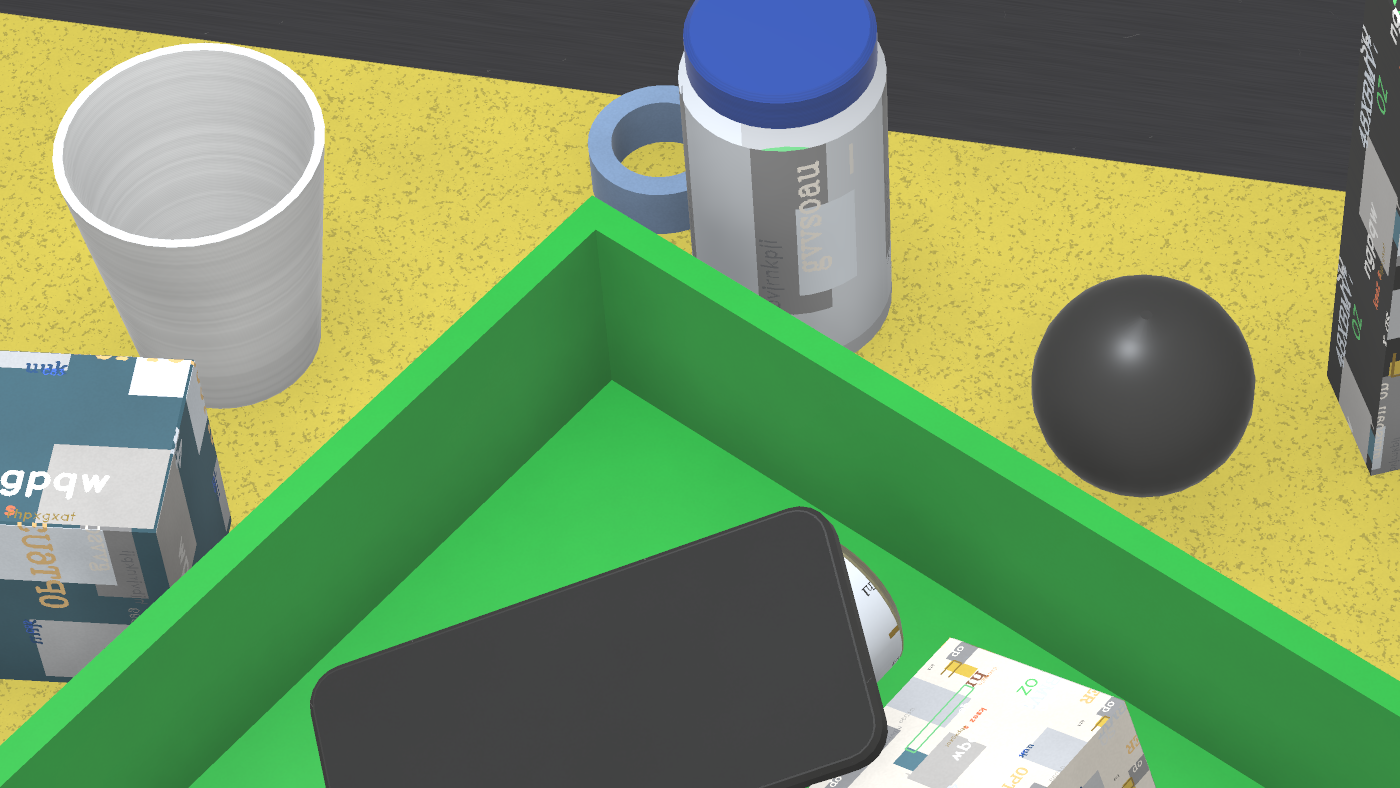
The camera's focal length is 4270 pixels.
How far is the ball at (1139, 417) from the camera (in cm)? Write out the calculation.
True size ≈ 6.6 cm
Edge pixels: (1131, 496), (1154, 275)
Apparent size = √((1154 − 1131)² + (496 − 275)²) = 222 px
Distance from the camera = focal length × true size ÷ apparent size = 4270 × 6.6 ÷ 222 = 126.9 cm
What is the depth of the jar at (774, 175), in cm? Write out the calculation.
True size ≈ 6.0 cm
Edge pixels: (686, 178), (888, 173)
Apparent size = √((888 − 686)² + (178 − 173)²) = 202 px
Distance from the camera = focal length × true size ÷ apparent size = 4270 × 6.0 ÷ 202 = 126.8 cm
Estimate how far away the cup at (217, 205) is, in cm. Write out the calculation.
True size ≈ 11.3 cm
Edge pixels: (144, 53), (299, 376)
Apparent size = √((299 − 144)² + (376 − 53)²) = 358 px
Distance from the camera = focal length × true size ÷ apparent size = 4270 × 11.3 ÷ 358 = 134.8 cm
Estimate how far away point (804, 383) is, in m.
1.248
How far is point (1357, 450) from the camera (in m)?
1.300
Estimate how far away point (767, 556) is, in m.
1.147
